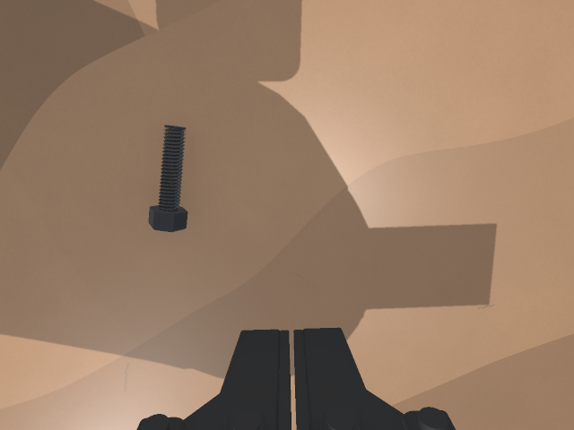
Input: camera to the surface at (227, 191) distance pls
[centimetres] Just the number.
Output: 11.5
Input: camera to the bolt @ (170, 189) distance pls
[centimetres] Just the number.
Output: 10.8
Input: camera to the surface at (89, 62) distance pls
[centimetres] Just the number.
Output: 10.7
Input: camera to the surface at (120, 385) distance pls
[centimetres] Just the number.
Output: 12.9
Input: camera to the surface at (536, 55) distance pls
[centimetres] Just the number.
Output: 10.9
